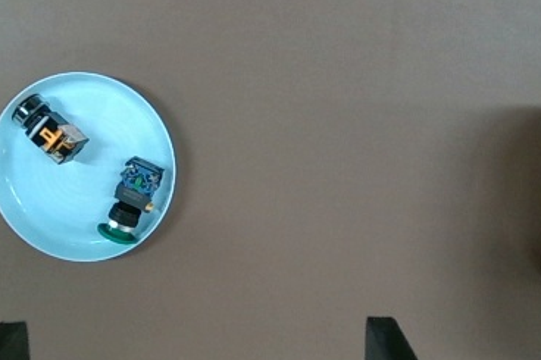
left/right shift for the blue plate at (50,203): 17.8 cm to the left
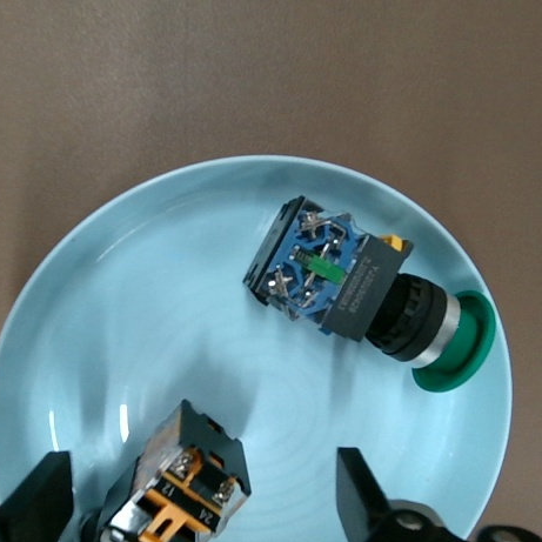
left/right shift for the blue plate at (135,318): 2.5 cm to the left
